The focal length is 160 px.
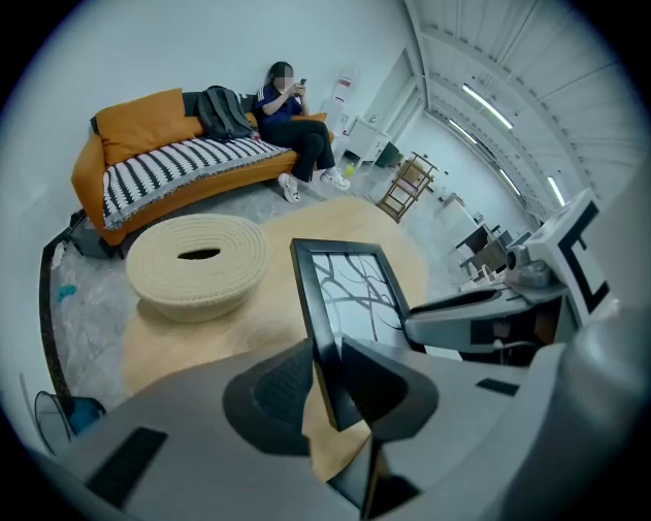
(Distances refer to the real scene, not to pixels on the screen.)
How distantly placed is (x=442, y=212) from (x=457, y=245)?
170.6cm

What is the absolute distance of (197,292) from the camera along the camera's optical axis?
0.491 feet

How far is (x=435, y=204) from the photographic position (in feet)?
13.393

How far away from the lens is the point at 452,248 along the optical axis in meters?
2.463

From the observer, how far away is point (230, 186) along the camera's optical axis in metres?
0.773

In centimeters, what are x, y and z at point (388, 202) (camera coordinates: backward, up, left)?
(-172.3, 69.1, -75.1)

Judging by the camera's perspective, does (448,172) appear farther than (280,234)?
Yes

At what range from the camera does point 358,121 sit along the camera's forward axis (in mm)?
2094

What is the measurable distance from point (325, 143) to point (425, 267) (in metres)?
1.011

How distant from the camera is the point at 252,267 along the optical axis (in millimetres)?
209

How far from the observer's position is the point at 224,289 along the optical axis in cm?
17.1

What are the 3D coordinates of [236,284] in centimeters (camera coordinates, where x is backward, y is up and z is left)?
(-18.4, -3.1, 11.5)

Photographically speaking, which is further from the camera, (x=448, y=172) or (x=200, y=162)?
(x=448, y=172)

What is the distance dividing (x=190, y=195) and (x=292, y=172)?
715 mm

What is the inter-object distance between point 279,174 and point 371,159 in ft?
8.493

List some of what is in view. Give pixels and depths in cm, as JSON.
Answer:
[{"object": "orange sofa", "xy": [210, 185], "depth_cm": 65.2}, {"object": "seated person", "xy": [293, 126], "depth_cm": 87.5}]

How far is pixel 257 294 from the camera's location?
0.902 feet

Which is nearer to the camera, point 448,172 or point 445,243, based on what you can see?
point 445,243
